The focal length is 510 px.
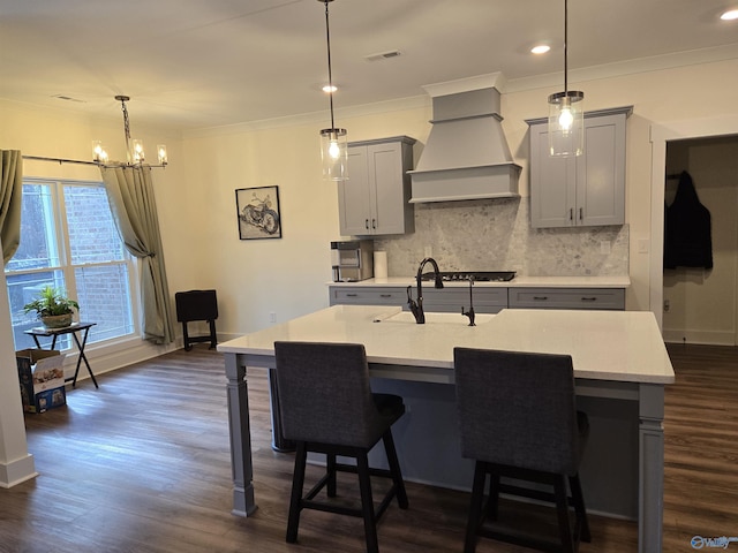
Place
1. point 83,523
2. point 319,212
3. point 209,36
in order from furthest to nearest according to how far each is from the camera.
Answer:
1. point 319,212
2. point 209,36
3. point 83,523

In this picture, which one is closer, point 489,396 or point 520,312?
point 489,396

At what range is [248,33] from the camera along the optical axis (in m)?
3.30

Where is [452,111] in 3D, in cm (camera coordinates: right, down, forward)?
(76, -151, 466)

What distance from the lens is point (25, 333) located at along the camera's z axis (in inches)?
181

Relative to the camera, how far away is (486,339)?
228 centimetres

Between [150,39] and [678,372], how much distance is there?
4924 millimetres

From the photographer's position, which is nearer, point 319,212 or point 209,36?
point 209,36

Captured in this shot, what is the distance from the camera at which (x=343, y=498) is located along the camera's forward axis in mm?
2650

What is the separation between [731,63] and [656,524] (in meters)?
3.93

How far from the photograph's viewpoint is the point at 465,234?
16.8 feet

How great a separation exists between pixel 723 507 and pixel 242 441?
7.56 ft

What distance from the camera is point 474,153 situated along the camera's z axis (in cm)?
460

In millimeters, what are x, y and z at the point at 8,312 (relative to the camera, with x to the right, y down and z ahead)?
(-2071, 209, 2928)

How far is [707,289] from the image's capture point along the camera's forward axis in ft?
18.0

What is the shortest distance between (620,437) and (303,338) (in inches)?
59.9

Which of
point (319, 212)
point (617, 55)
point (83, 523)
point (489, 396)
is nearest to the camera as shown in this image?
point (489, 396)

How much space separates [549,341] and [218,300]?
5135 millimetres

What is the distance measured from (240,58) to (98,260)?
2937mm

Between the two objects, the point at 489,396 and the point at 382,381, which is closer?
the point at 489,396

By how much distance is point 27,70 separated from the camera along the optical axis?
3.79m

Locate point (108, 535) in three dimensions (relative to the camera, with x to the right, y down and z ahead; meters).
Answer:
(-1.23, 1.23, 2.41)

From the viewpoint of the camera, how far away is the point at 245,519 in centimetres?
250
